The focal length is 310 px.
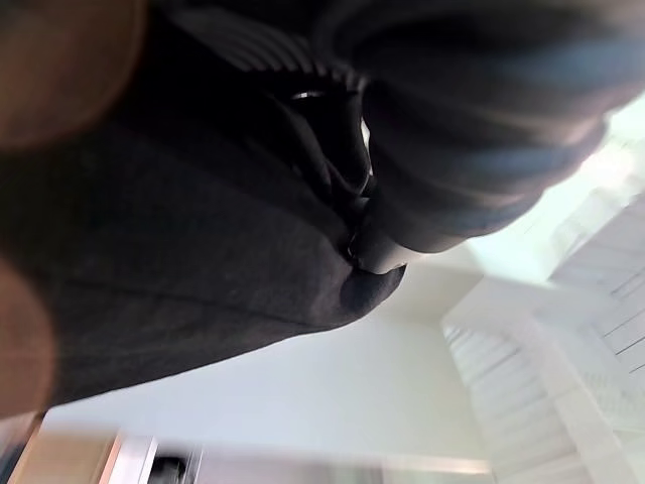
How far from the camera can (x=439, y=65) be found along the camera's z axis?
79mm

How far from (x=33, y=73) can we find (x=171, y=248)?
0.192ft

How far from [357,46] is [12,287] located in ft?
0.402

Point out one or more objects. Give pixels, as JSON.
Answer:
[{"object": "black garment", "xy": [182, 253]}]

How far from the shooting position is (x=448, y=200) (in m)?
0.108

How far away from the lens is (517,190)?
0.330 ft

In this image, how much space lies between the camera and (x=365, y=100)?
104mm

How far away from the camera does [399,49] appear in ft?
0.266

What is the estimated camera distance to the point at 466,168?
0.312 ft

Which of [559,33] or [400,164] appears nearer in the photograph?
[559,33]

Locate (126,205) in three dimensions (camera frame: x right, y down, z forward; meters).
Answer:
(-0.062, -0.017, 0.097)

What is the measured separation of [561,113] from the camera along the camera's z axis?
79 mm

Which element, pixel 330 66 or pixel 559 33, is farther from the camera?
pixel 330 66

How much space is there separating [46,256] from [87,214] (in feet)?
0.056

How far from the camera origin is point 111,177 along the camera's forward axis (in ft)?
0.309

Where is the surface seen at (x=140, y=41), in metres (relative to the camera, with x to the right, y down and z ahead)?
(-0.054, -0.062, 0.090)
